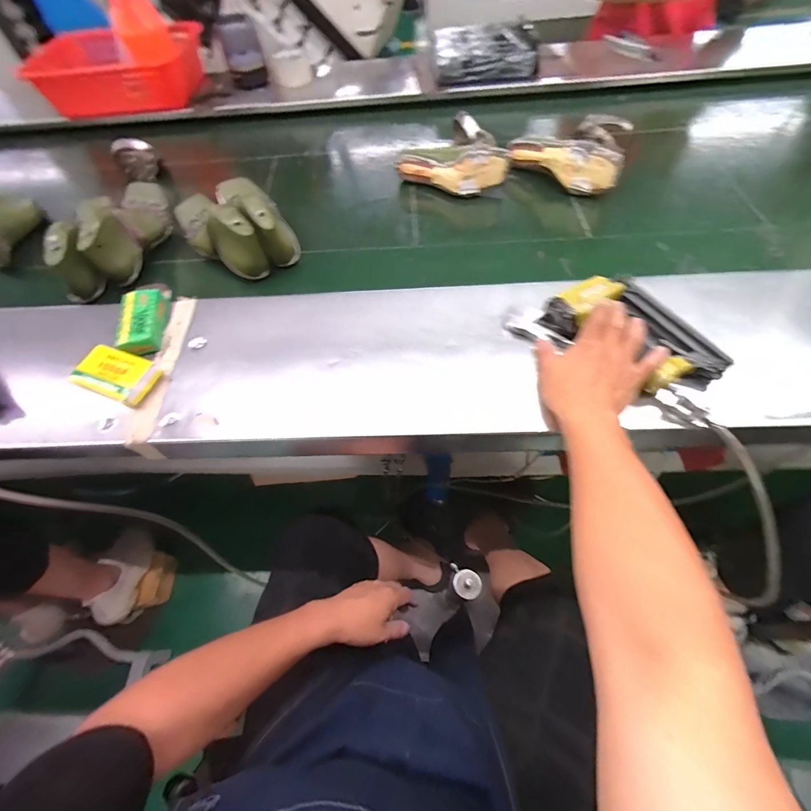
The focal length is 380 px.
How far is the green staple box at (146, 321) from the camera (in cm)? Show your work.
Endpoints: (150, 286), (138, 355)
Physical size ≈ 10.2 cm
Size in the image = √((150 − 138)² + (355 − 286)²) = 70 px
Distance from the camera = focal length × physical size / size in the image = 380 × 10.2 / 70 = 55.4 cm
